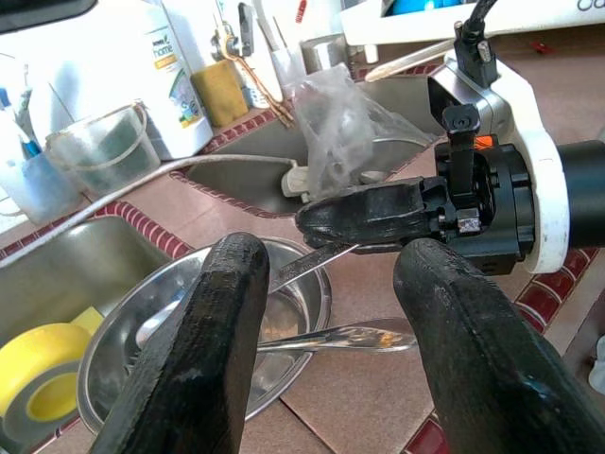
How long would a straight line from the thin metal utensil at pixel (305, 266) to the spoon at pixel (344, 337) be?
~44 mm
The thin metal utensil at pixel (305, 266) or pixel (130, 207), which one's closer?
the thin metal utensil at pixel (305, 266)
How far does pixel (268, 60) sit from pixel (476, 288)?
~604 mm
